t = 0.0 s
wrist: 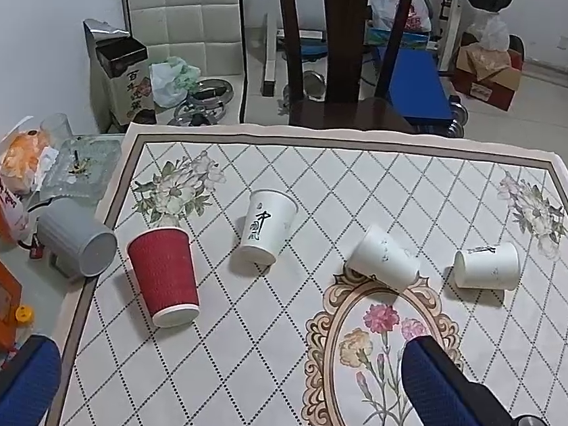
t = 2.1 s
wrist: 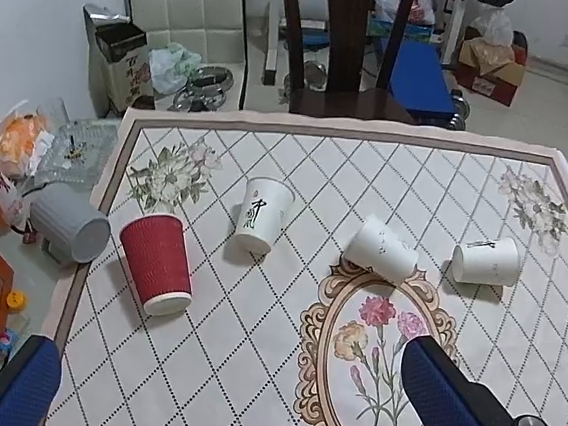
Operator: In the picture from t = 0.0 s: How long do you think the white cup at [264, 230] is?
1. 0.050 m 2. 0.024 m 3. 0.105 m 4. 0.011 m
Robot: 3.
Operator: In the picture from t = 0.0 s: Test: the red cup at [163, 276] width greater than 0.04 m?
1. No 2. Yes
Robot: 2.
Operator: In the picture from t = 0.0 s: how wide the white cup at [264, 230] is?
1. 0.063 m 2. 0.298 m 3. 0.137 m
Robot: 1.
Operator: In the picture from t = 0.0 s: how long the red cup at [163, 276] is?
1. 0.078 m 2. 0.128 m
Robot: 2.
